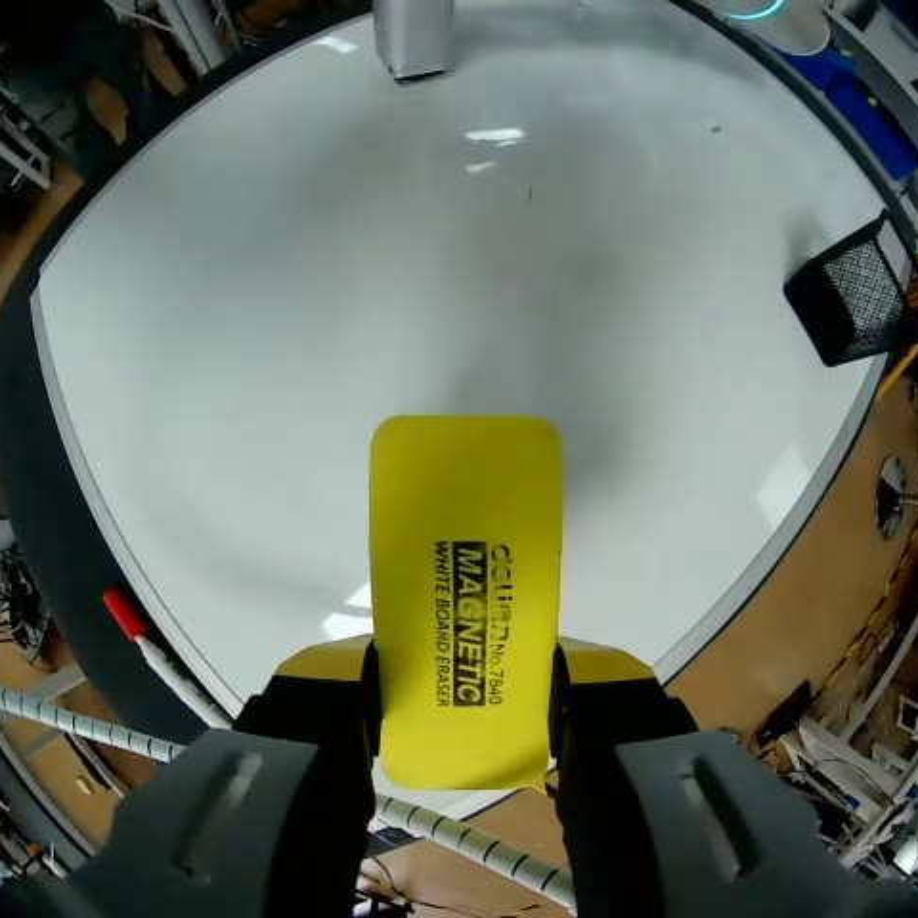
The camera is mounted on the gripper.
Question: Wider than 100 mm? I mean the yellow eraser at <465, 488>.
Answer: no

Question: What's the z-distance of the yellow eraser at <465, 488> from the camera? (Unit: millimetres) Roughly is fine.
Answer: 94 mm

